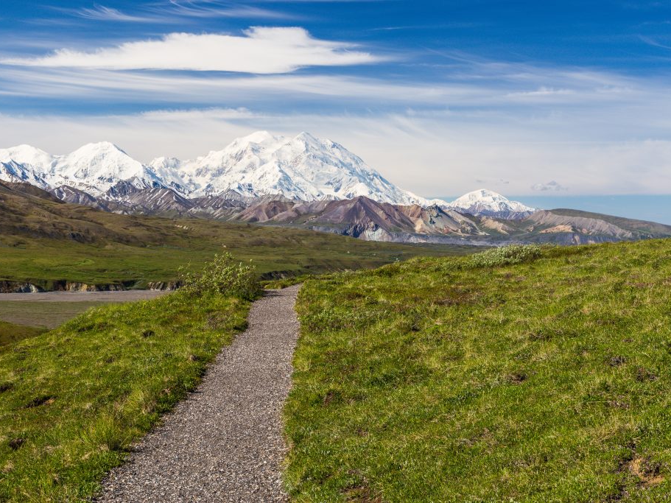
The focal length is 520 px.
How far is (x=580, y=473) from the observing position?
11.3 metres

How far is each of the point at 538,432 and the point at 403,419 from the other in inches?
196

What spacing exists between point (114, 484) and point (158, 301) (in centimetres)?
3044

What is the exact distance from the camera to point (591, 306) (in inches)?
959

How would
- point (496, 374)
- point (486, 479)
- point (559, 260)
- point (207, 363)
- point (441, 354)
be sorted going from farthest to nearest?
1. point (559, 260)
2. point (207, 363)
3. point (441, 354)
4. point (496, 374)
5. point (486, 479)

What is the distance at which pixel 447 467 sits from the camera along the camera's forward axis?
13.6 m

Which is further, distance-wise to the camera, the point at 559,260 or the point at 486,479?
the point at 559,260

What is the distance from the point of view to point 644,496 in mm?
10032

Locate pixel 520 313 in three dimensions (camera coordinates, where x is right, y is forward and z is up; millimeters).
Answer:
(9652, 26765, -3241)

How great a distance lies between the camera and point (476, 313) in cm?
2920

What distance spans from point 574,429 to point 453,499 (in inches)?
154

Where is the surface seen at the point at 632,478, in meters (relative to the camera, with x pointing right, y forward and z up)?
(6.25, 10.76, -4.78)

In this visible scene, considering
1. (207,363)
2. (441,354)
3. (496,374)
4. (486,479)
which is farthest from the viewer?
(207,363)

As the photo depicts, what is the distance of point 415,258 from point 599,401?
3981 centimetres

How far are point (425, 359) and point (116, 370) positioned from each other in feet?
53.6

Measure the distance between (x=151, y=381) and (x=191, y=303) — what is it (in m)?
19.6

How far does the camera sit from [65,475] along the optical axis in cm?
1579

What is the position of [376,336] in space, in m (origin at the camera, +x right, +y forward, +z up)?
(2.31, 28.82, -4.75)

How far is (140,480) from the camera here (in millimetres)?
15722

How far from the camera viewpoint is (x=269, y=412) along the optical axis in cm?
2083

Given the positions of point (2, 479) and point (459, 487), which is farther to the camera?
point (2, 479)

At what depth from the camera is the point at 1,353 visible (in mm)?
37999

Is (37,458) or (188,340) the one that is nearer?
(37,458)
